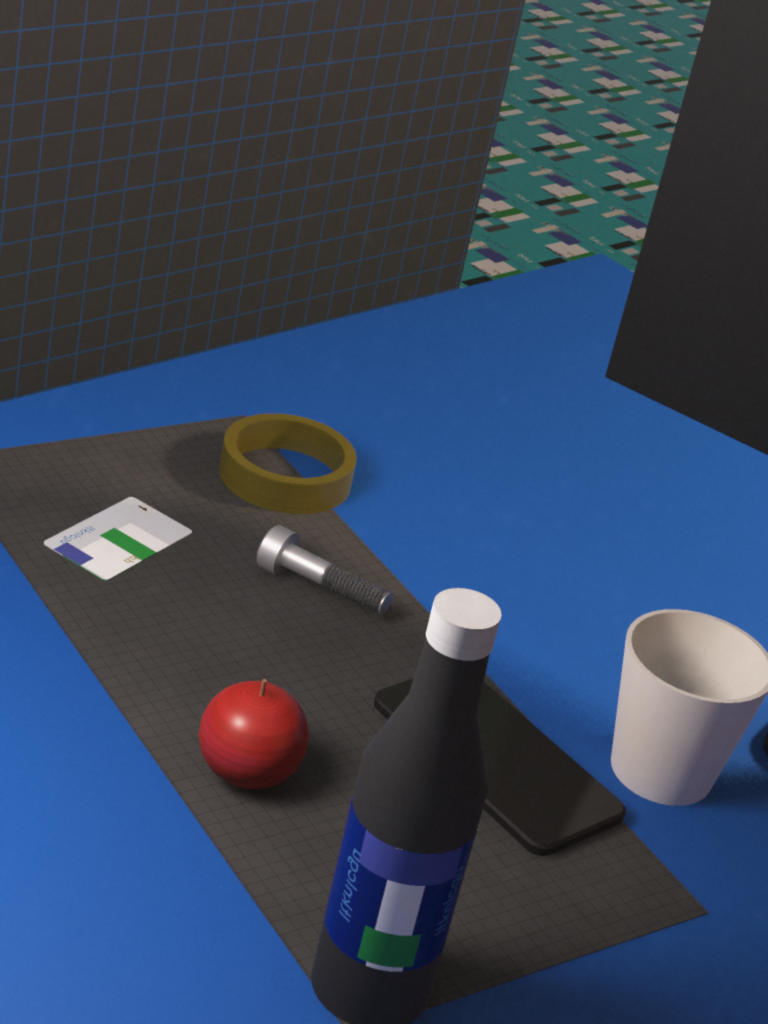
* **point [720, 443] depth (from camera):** 153cm.
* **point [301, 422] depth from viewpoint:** 138cm.
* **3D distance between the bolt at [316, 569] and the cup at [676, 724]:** 26cm.
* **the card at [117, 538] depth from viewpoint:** 126cm.
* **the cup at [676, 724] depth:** 110cm.
